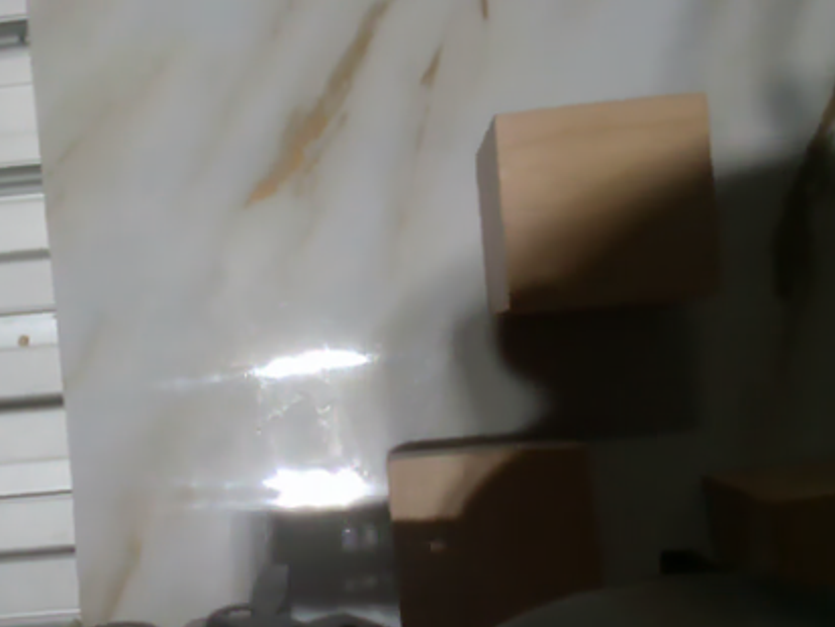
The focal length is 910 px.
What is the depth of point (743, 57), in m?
0.265
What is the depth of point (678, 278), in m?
0.220
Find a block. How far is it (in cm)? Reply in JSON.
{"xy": [595, 174], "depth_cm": 22.2}
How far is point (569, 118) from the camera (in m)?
0.222
